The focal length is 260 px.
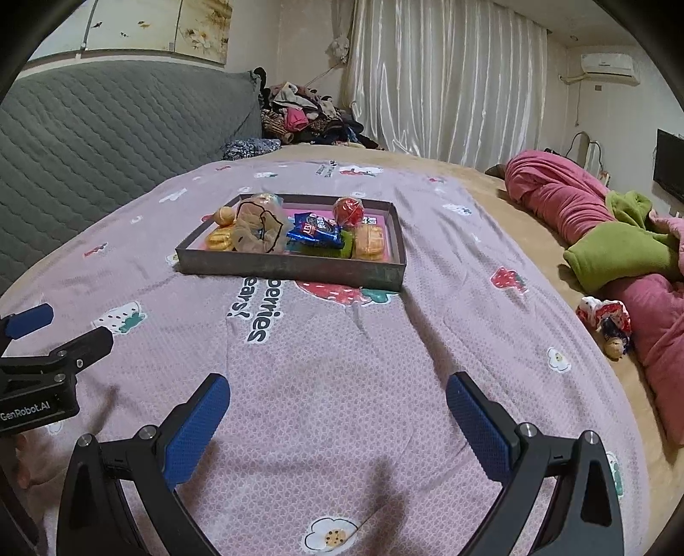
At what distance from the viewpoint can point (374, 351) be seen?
0.217m

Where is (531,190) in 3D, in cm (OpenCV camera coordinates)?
(64.8, -36.7, 65.8)

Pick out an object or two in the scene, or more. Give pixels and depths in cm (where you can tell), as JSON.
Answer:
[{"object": "small doll", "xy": [607, 321]}, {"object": "blue packet", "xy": [316, 231], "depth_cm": 32.3}, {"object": "shallow grey box", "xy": [295, 267], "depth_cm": 30.5}, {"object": "red round sweet", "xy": [349, 211], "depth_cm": 39.3}, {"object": "pink strawberry-print bedspread", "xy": [342, 342], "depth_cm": 22.4}]

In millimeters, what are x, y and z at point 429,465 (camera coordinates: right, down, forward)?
(58, 109, 139)

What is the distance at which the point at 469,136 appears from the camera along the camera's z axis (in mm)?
2093

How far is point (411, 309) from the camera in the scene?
0.270 m

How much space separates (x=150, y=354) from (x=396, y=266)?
276 mm

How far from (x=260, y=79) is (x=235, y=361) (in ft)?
7.034

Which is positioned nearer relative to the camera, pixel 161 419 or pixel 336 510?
pixel 336 510

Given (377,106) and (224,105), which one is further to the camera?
(377,106)

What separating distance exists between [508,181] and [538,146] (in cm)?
248.5

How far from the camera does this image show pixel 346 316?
0.258 metres

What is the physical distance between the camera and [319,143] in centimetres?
165.5

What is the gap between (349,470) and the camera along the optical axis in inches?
5.29

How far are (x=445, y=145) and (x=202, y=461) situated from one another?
2.890m

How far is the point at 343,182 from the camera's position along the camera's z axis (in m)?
0.632

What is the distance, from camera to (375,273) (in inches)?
11.83

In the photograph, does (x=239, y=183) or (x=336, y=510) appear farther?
(x=239, y=183)
